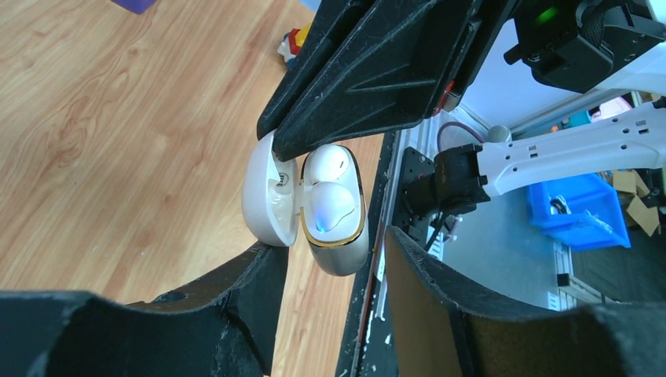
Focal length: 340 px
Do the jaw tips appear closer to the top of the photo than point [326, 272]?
Yes.
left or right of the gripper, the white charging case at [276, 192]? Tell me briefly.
Relative to the gripper, the white charging case at [276, 192] is on the left.
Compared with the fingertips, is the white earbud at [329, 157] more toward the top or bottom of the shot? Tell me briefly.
The white earbud at [329, 157] is closer to the top edge than the fingertips.
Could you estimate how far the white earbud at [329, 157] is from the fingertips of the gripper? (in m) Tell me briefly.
The gap from the gripper tips to the white earbud at [329, 157] is around 0.035 metres.
